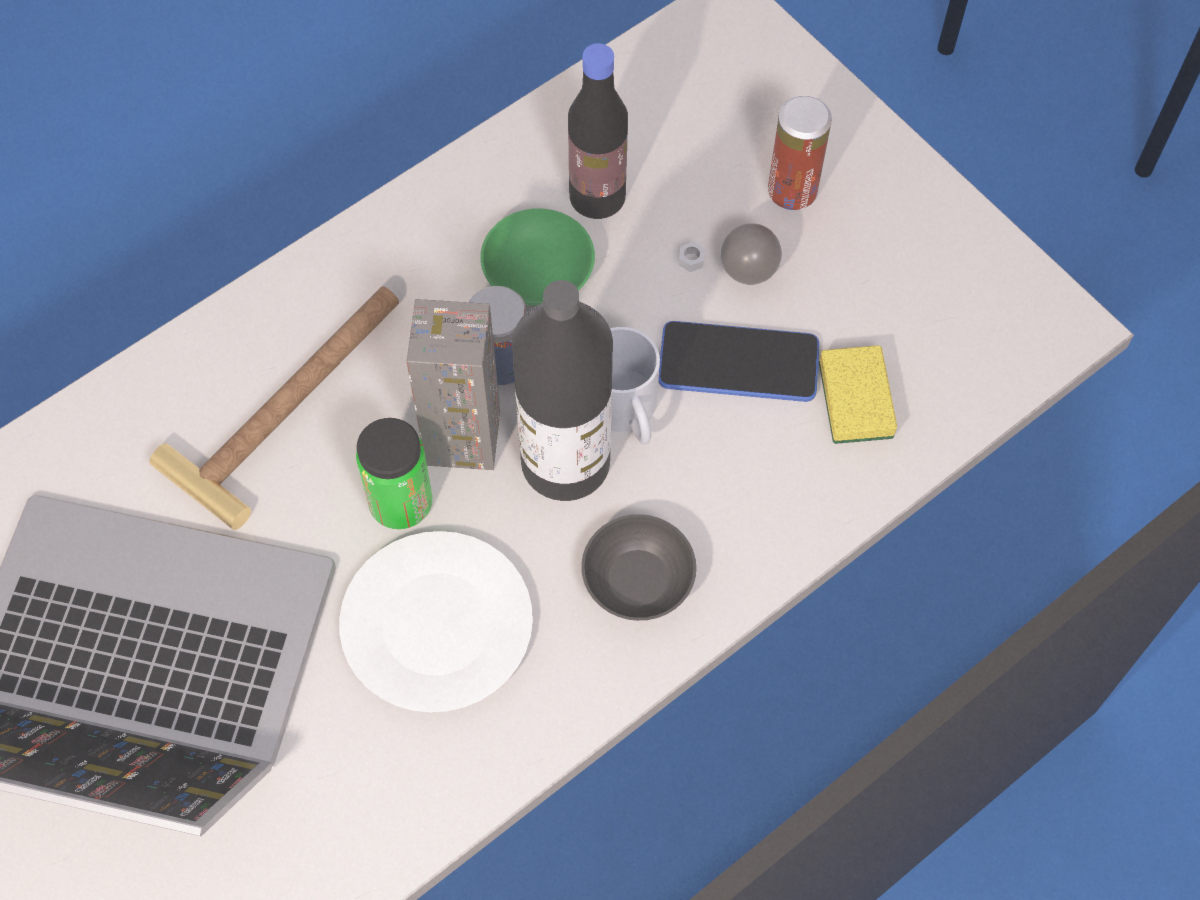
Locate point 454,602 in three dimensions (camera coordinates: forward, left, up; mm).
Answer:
(1705, 138, -144)

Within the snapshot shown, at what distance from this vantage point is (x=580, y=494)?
1.750 metres

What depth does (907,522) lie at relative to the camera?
8.490ft

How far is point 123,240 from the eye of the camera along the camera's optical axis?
9.169 ft

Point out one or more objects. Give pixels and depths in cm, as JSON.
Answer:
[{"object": "laptop", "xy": [148, 662], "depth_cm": 166.8}, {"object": "ball", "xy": [751, 254], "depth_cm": 181.7}]

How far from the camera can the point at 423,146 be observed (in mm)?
2877

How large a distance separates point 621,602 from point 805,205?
19.23 inches

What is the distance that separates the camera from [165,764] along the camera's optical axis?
1.566 meters

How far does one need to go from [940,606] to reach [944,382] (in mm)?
779

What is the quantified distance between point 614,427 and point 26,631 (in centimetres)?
59.0

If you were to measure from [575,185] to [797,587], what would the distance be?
481 millimetres

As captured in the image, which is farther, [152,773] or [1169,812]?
[1169,812]

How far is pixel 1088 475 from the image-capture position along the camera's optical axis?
2.623 metres

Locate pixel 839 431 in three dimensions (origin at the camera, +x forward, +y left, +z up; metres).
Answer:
(1.765, -0.234, 0.018)

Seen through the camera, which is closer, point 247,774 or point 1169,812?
point 247,774

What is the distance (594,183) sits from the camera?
184.6cm

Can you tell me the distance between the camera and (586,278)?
6.034 ft

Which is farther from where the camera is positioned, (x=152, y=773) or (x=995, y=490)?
(x=995, y=490)
